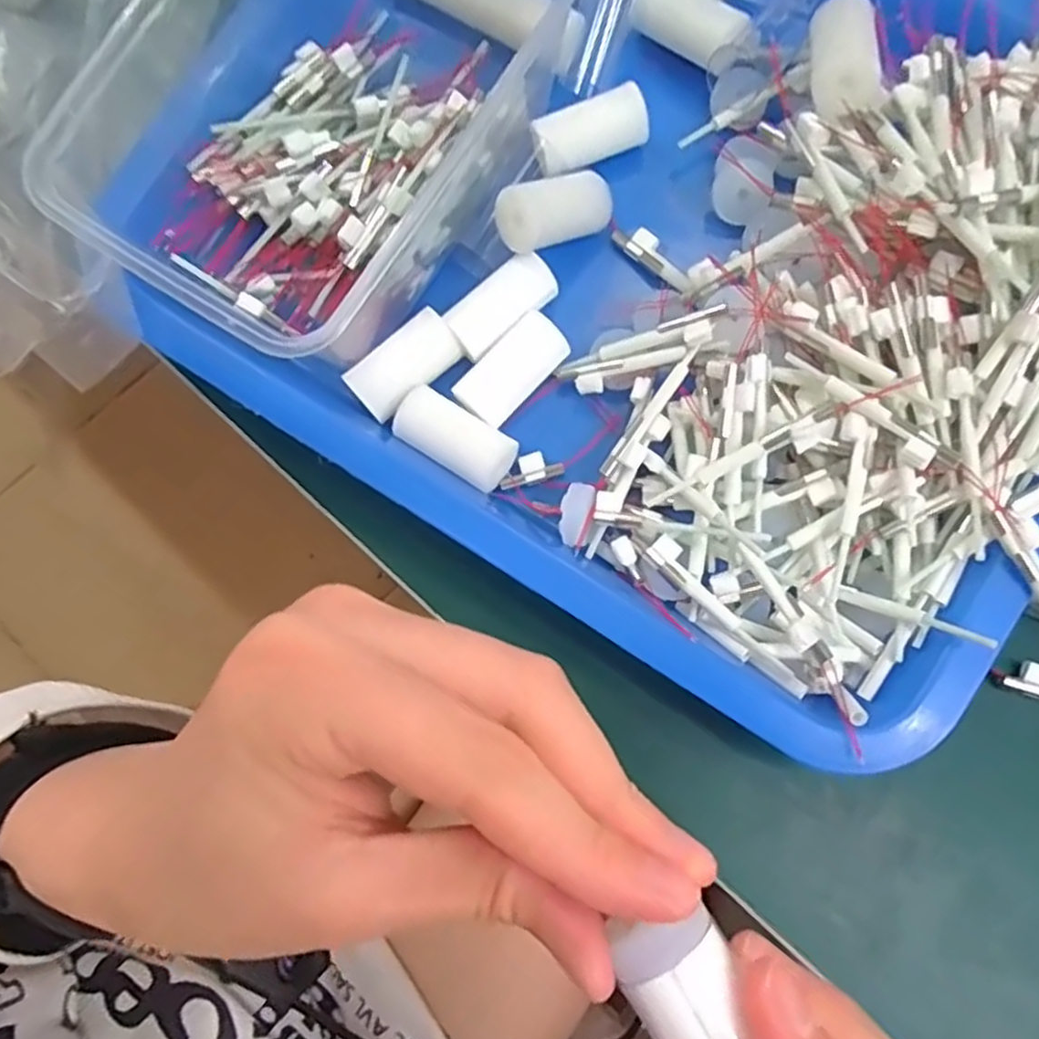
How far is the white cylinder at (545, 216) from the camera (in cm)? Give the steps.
Endpoints: (495, 225), (611, 195)
Physical size ≈ 4.2 cm
Size in pixels = √((611 − 495)² + (225 − 195)²) = 120 px
Focal length ≈ 730 px
Distance = focal length × physical size / size in pixels = 730 × 4.2 / 120 = 25.6 cm
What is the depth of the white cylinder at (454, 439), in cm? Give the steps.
Endpoints: (400, 404), (509, 471)
Physical size ≈ 4.5 cm
Size in pixels = √((509 − 400)² + (471 − 404)²) = 128 px
Distance = focal length × physical size / size in pixels = 730 × 4.5 / 128 = 25.7 cm
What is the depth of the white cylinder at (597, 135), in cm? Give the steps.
Endpoints: (535, 153), (648, 109)
Physical size ≈ 4.4 cm
Size in pixels = √((648 − 535)² + (153 − 109)²) = 121 px
Distance = focal length × physical size / size in pixels = 730 × 4.4 / 121 = 26.5 cm
